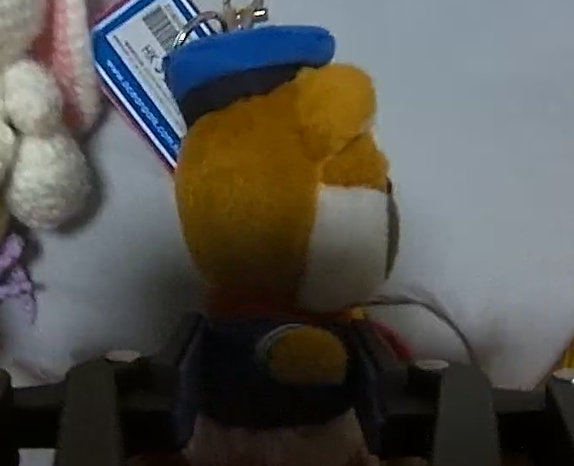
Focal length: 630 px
- The point at (75, 97) from the brown bear keychain at (280, 154), distance?
- 3.3 in
- Depth to the brown bear keychain at (280, 154), please.
- 4.9 in
- camera to the point at (55, 176) distance pls
- 6.6 in
- The point at (75, 97) is how far from the camera?
- 7.0 in
- The point at (211, 353) — depth?
- 4.6 in
- camera to the point at (232, 95) distance pls
- 5.1 in
